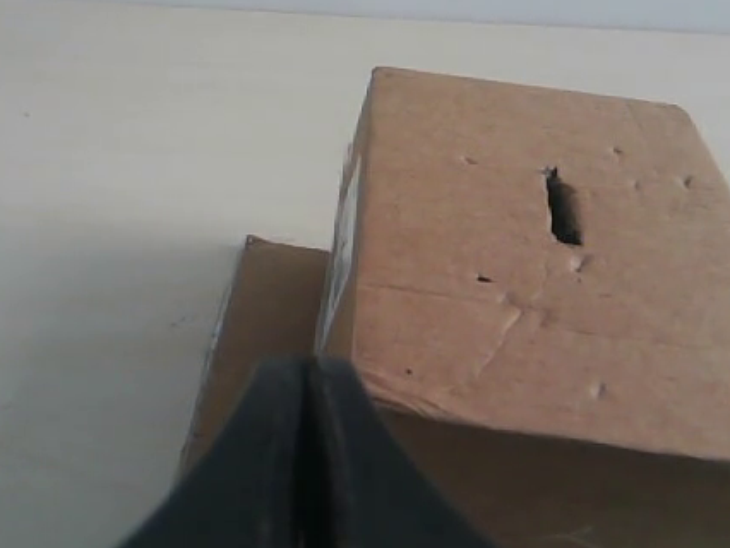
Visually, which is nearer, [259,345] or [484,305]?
[484,305]

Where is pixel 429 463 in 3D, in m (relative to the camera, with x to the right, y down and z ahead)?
(0.016, 0.049, 0.226)

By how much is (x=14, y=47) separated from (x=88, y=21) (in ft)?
0.219

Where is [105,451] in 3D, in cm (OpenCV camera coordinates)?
(-9.9, 6.7, 32.3)

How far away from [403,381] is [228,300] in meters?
0.184

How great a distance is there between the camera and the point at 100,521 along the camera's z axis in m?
0.302

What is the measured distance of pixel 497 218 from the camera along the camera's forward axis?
28.6cm

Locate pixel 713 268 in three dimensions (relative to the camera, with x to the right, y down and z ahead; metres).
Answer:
(0.110, -0.003, 0.279)

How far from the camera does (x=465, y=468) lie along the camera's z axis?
0.226 metres

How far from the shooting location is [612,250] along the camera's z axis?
280mm

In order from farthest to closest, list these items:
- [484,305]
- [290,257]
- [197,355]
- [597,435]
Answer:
[290,257], [197,355], [484,305], [597,435]

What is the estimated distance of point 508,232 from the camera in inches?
11.06

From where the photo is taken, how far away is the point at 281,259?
1.378 ft

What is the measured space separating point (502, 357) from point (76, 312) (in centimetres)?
21.8

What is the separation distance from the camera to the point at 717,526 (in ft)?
0.764

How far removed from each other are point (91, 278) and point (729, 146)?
0.418m

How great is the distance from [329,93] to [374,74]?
0.211m

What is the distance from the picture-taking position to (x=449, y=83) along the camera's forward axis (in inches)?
14.07

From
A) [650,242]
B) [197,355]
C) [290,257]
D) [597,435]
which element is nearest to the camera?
[597,435]

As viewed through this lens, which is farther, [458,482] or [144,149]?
[144,149]

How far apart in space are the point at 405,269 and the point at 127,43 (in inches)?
16.07

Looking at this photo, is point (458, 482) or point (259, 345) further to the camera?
point (259, 345)

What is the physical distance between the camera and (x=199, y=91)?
0.545m
